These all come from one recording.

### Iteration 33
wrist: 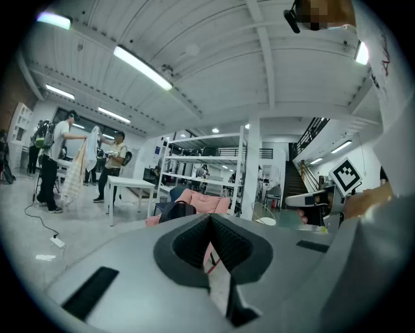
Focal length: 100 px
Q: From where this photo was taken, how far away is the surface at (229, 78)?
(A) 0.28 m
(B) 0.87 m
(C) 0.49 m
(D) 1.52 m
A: D
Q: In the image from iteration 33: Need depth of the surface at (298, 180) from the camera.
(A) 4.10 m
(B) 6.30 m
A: A
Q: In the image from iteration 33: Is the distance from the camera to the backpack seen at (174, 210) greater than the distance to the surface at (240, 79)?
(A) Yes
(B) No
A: B

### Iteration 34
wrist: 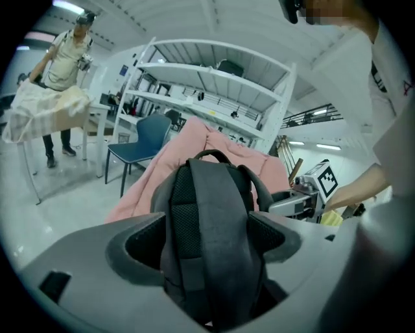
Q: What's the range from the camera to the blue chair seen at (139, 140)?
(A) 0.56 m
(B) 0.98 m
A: B
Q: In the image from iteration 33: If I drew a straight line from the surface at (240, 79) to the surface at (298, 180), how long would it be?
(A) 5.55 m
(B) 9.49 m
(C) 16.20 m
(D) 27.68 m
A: A
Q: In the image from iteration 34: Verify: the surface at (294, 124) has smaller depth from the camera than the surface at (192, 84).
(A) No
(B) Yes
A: A
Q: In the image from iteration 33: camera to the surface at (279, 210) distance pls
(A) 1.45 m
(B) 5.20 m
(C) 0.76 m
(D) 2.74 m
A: D
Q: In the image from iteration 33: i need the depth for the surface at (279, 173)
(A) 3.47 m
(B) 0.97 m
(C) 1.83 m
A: A
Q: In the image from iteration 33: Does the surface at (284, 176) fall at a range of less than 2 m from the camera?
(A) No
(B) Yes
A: A
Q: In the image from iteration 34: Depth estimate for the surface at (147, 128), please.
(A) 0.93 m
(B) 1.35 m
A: A
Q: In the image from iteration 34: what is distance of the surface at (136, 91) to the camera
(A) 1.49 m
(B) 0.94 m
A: B
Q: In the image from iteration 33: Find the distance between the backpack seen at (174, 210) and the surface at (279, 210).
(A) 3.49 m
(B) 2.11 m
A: A
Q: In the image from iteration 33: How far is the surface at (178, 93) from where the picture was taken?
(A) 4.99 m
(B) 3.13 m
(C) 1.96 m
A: C
